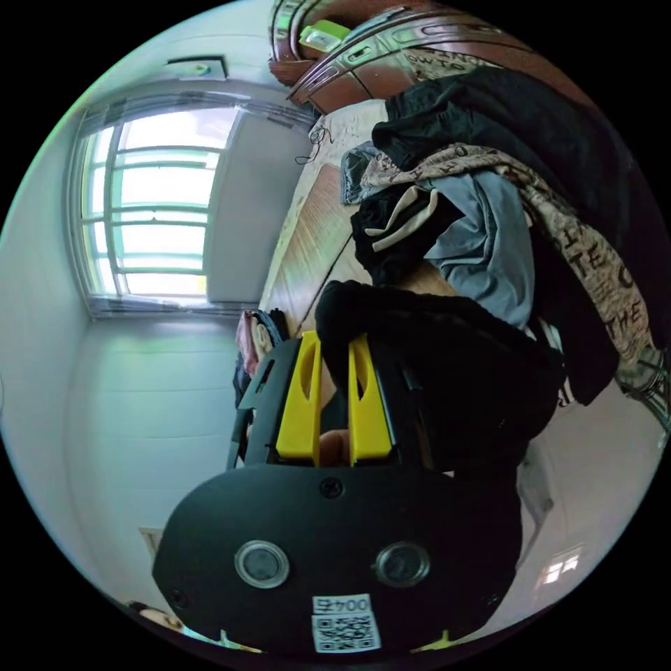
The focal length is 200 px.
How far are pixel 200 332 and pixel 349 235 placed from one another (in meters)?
2.328

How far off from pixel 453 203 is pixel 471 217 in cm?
4.5

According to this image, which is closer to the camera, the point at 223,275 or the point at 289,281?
the point at 289,281

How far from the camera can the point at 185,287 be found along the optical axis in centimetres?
192.2

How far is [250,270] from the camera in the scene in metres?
1.973

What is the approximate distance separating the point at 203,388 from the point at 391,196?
88.69 inches

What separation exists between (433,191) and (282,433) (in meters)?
0.404

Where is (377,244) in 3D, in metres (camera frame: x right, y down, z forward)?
(0.091, -0.222, 0.419)

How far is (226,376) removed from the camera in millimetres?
1963

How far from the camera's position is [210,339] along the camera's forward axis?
2.116 metres

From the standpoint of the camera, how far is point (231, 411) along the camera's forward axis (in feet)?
5.783

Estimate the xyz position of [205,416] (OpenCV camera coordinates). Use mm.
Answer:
(-1324, 762, 1610)

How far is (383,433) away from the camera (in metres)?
0.065

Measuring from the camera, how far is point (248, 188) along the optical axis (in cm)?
129.0

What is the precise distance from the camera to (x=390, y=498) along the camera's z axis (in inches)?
1.64

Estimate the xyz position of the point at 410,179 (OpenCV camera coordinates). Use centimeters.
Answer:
(14.3, -31.7, 29.5)

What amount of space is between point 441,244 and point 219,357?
2.383 meters

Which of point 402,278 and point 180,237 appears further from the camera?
point 180,237

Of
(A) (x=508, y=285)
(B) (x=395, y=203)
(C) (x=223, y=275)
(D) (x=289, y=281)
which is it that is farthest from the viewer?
(C) (x=223, y=275)

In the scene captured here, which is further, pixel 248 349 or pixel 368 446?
pixel 248 349

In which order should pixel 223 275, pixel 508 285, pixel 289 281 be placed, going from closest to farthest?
1. pixel 508 285
2. pixel 289 281
3. pixel 223 275

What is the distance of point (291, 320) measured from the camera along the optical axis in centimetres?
103.6

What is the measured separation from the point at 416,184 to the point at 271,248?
1.845m
